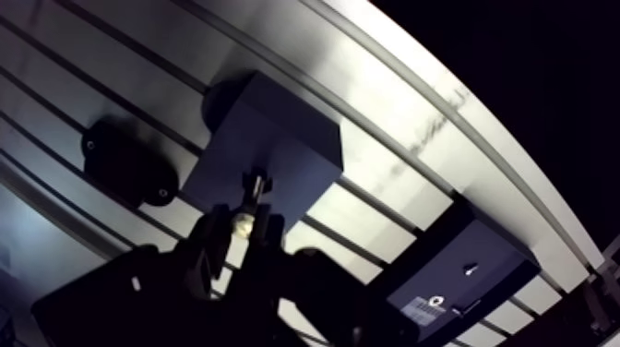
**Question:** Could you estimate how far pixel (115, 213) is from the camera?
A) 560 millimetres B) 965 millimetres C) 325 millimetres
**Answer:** C

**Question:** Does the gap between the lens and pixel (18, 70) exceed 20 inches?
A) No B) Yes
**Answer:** A

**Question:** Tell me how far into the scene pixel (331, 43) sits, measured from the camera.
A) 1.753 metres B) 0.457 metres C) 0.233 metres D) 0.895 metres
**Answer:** C

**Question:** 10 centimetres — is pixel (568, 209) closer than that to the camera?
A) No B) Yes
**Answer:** A

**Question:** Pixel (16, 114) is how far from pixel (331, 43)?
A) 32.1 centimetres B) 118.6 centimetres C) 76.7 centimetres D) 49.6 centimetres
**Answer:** A

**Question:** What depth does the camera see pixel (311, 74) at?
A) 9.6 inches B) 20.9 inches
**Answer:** A

